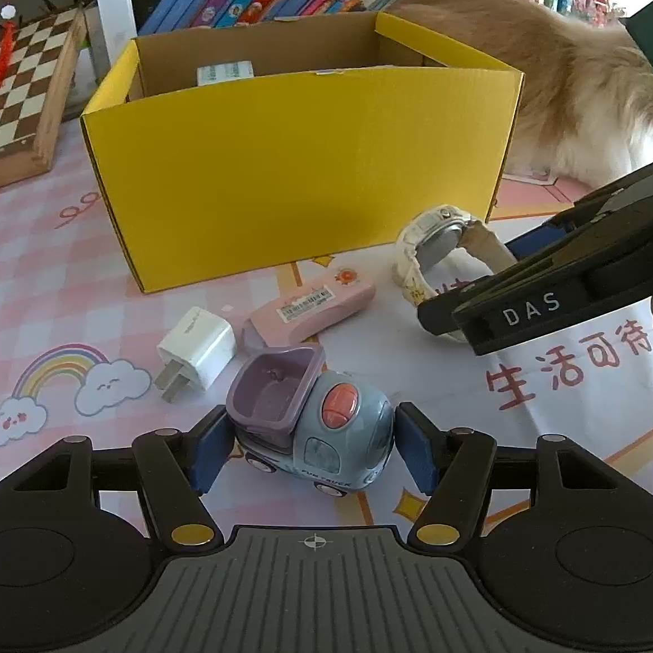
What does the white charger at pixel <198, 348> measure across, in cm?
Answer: about 3.1 centimetres
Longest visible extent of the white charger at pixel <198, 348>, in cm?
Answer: about 4.5 centimetres
